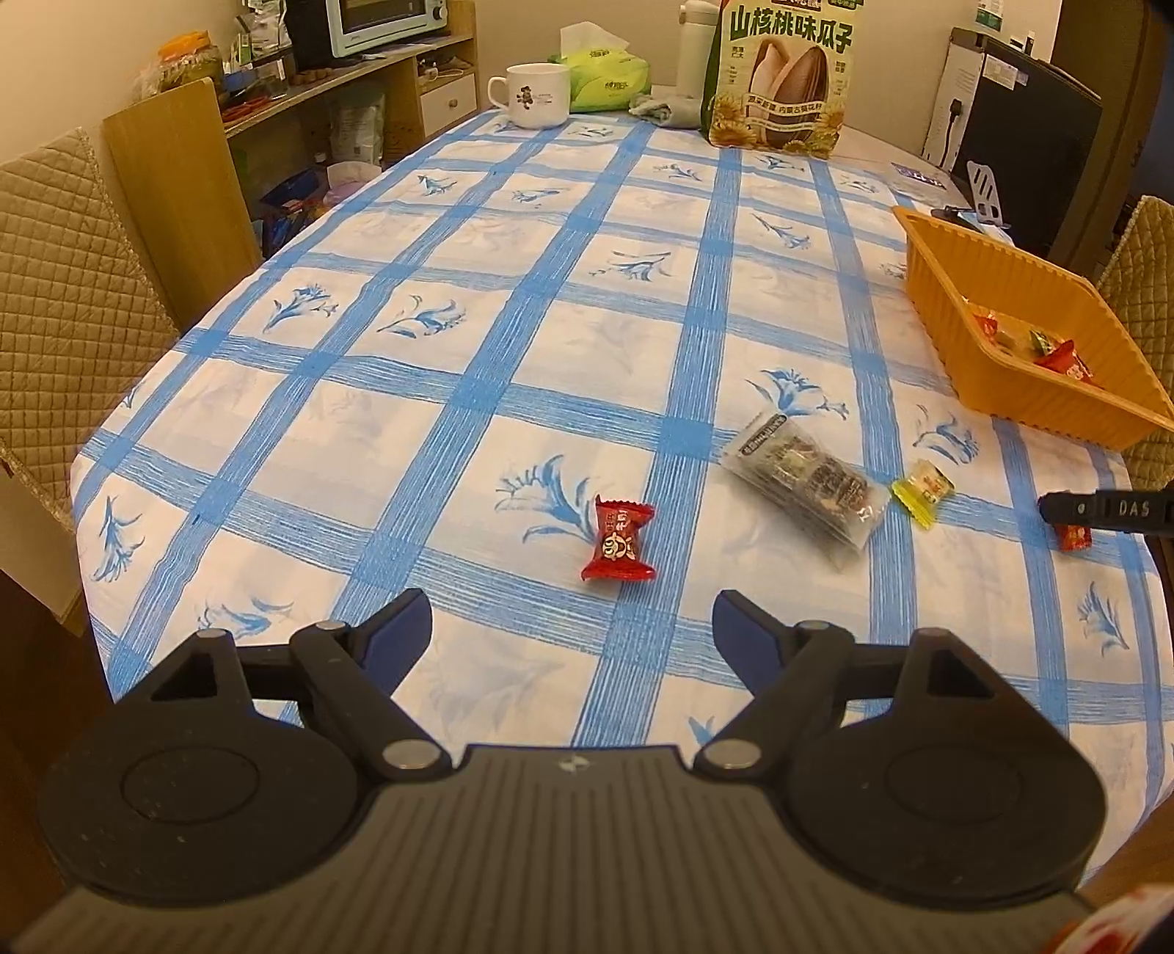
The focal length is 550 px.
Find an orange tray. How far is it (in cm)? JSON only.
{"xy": [952, 263], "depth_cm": 39.2}
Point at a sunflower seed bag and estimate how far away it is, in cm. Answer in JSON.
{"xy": [780, 57], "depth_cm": 50.5}
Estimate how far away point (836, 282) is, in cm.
40.8
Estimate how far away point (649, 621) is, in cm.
23.0
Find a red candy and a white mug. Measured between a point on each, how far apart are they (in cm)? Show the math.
Red candy: at (621, 518), depth ≈ 24.0 cm
White mug: at (536, 87), depth ≈ 58.7 cm
Offset across the image ≈ 51.6 cm
Depth offset = 58.7 - 24.0 = 34.7 cm
Distance = √(offset across the image² + depth offset²) = √(51.6² + 34.7²) = 62.2 cm
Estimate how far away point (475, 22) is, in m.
1.15
